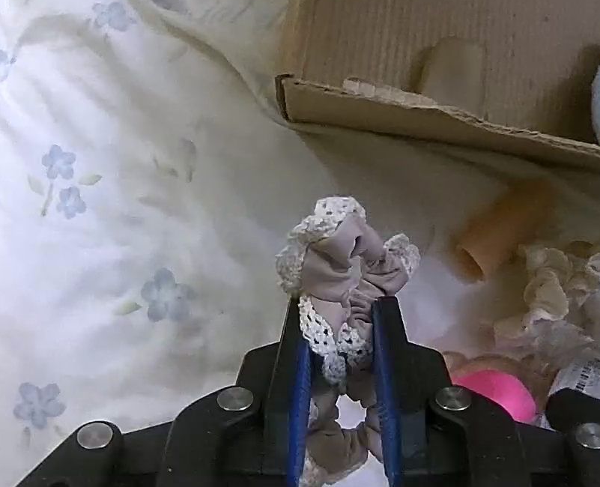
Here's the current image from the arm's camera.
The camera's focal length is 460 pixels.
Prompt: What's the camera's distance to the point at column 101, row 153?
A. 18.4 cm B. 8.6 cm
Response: A

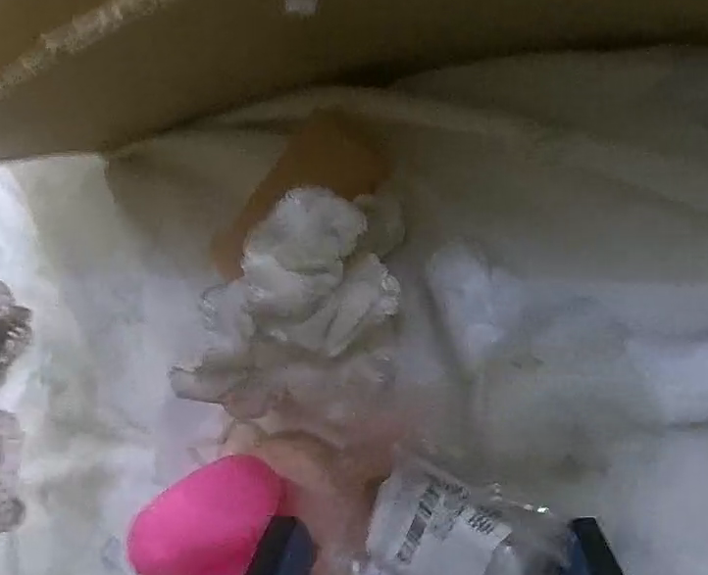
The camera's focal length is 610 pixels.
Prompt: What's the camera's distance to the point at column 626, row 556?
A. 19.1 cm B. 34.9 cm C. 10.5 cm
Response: C

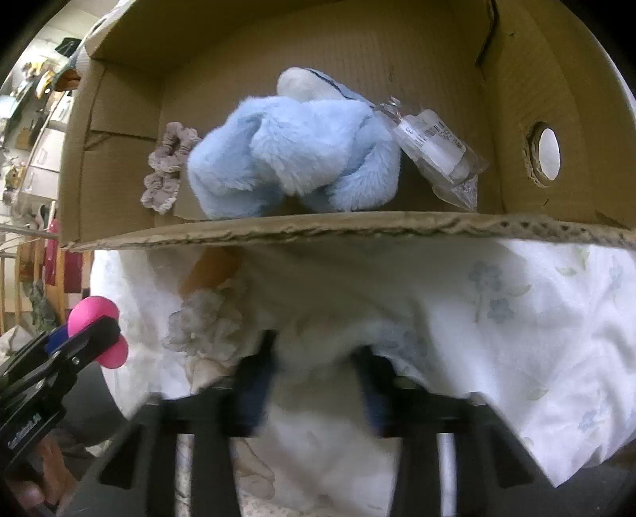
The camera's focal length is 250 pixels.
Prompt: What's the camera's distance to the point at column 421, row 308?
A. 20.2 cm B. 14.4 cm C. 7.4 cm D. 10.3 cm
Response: D

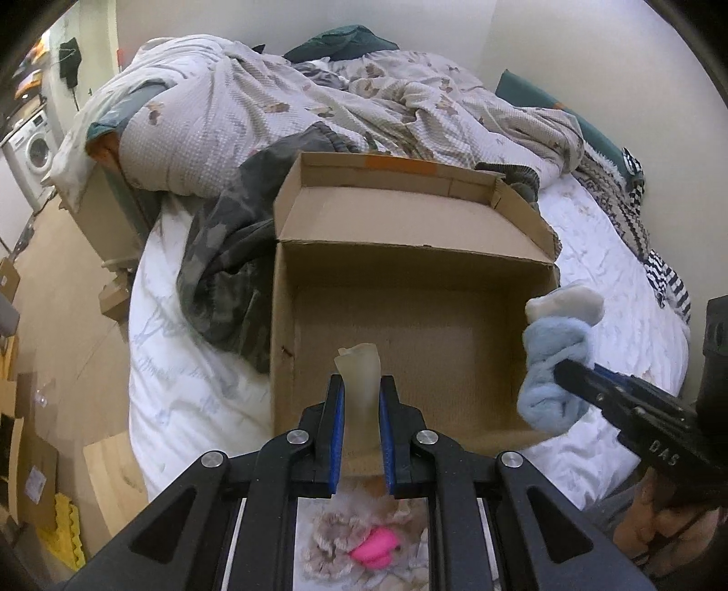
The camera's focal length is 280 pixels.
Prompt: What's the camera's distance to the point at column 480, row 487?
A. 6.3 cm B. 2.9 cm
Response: A

